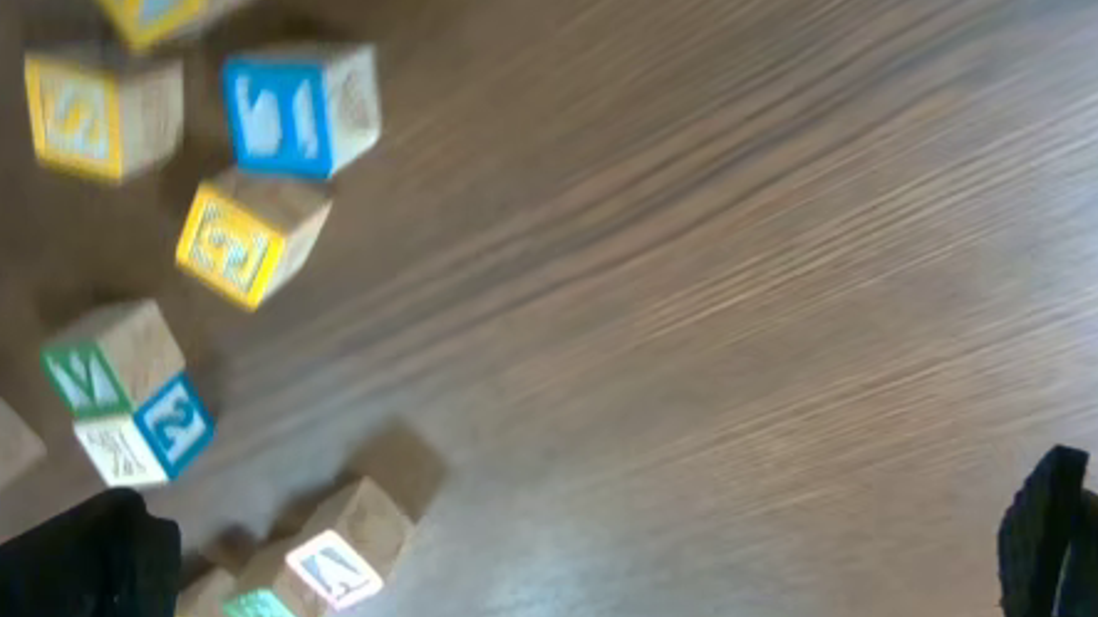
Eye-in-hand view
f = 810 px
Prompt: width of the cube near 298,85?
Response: About 41 millimeters.

